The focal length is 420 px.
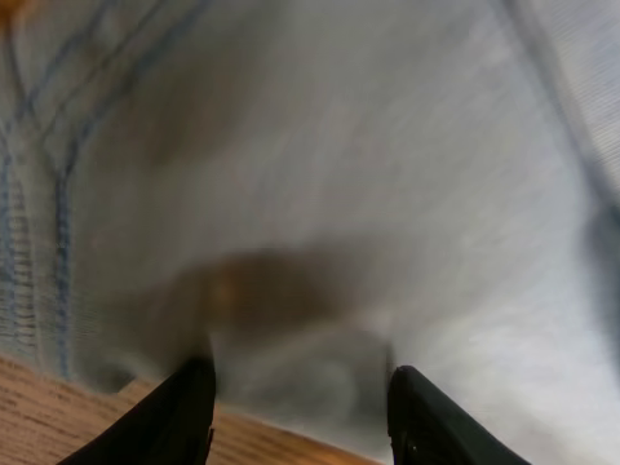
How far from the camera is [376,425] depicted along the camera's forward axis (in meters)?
0.116

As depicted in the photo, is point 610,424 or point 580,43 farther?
point 610,424

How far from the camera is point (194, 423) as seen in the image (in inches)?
3.14

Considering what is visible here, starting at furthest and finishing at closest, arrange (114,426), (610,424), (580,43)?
(610,424) → (580,43) → (114,426)

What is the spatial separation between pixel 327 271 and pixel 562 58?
0.068 meters

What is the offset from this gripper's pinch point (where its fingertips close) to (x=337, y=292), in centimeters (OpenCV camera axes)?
(0.9, -2.0, 0.4)

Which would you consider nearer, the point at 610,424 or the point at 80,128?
the point at 80,128

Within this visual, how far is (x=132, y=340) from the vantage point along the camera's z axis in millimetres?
95

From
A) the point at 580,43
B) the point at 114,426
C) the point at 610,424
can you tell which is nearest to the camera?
the point at 114,426

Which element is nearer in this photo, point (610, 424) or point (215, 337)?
point (215, 337)

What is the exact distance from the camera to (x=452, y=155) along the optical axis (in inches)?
3.64

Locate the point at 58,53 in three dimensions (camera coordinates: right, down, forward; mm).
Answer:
(-45, -32, 73)

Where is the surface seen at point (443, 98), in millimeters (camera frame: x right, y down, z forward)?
(28, -28, 88)

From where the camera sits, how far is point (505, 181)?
9.7 cm

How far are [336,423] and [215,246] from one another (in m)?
0.060

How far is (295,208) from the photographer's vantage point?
9.0 cm

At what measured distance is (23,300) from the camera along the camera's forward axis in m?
0.087

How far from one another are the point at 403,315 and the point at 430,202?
0.029 metres

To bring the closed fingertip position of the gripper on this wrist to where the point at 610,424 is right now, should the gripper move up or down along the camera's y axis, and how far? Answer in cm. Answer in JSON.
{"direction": "down", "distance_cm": 2.6}

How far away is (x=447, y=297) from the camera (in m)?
0.104

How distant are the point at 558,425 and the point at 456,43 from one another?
0.380 feet

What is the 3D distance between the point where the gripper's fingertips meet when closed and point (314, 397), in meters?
0.016

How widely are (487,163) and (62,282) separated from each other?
9.6 centimetres

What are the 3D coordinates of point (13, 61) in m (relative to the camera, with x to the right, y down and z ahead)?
(-0.052, -0.030, 0.073)

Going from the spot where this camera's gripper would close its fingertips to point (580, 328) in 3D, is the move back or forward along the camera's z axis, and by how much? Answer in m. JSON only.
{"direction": "forward", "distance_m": 0.020}

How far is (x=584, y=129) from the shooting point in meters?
0.095
